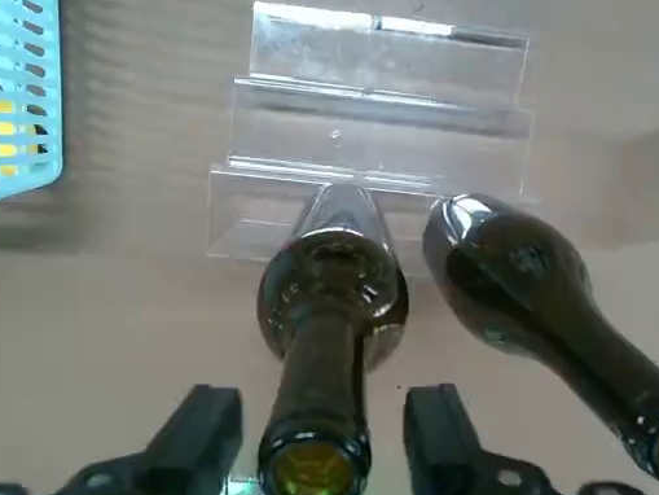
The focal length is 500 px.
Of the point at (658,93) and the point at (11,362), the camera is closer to the point at (658,93).
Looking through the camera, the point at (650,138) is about 55 cm away.
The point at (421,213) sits 57 cm from the camera.
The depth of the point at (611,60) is 53 cm.
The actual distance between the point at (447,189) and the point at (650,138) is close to 24 cm.
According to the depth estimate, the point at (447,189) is 57 cm from the camera.
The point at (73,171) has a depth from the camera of 58 cm.
